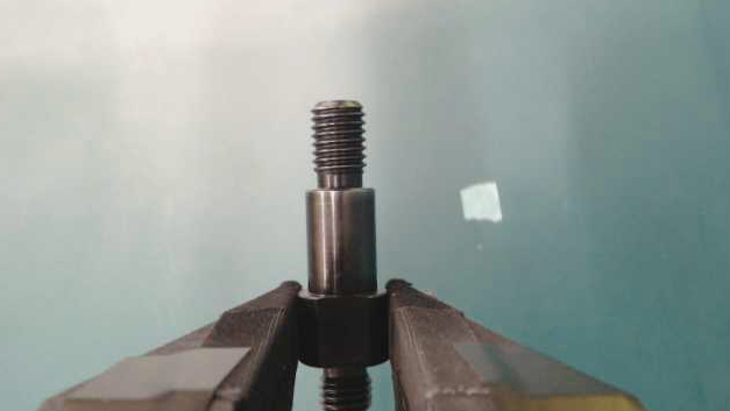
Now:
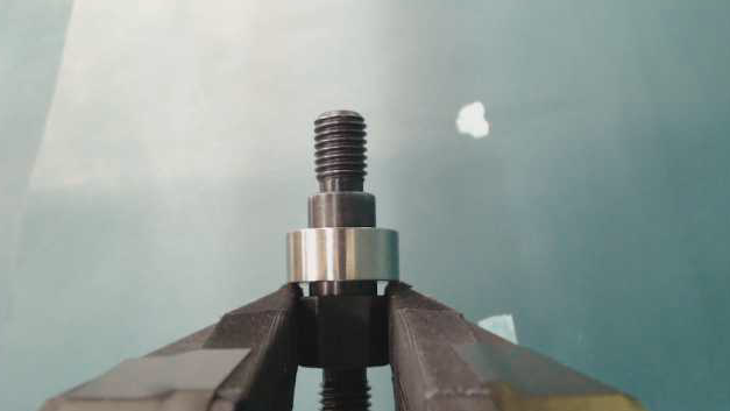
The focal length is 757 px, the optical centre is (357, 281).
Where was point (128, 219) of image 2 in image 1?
[90, 90]
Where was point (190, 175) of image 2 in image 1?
[155, 42]
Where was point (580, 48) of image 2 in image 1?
out of view
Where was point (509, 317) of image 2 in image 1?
[494, 186]
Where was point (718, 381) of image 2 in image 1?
[708, 248]
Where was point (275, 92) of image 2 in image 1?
out of view
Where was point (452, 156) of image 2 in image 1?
[435, 18]
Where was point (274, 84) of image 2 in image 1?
out of view
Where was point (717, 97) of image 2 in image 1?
out of view
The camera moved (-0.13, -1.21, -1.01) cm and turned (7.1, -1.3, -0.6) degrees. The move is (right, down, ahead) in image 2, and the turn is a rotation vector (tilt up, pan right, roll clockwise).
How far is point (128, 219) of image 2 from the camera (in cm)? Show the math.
Match in image 1: (90, 90)
Lens distortion: small
With the camera's turn undone = (90, 90) rotated by (-7.1, 1.3, 0.6) degrees = (117, 186)
Parallax in y = 186 - 219 = -33 px
Pixels from centre = 186 - 281 = -95 px
Depth = (focal length · move down - pixels from centre · move ahead) / parallax = (757 · (-1.21) - (-95) · (-1.01)) / (-33) = (-915.97 - 95.95) / (-33) = -1011.92 / (-33) = 30.7 cm
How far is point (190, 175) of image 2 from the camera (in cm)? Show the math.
Match in image 1: (155, 42)
Lens distortion: small
With the camera's turn undone = (155, 42) rotated by (-7.1, 1.3, 0.6) degrees = (181, 141)
Parallax in y = 141 - 175 = -34 px
Pixels from centre = 141 - 281 = -140 px
Depth = (focal length · move down - pixels from centre · move ahead) / parallax = (757 · (-1.21) - (-140) · (-1.01)) / (-34) = (-915.97 - 141.4) / (-34) = -1057.37 / (-34) = 31.1 cm
